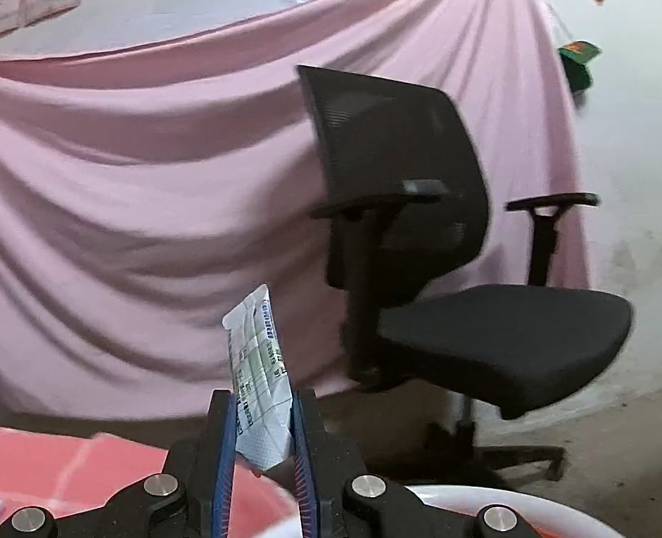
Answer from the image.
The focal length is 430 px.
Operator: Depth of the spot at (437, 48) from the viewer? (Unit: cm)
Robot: 100.2 cm.
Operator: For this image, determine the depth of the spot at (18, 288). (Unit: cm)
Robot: 87.9 cm.
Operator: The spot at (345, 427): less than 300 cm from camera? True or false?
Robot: True.
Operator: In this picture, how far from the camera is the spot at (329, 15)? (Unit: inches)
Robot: 37.7 in.
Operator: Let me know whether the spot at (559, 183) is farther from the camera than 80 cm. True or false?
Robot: True.
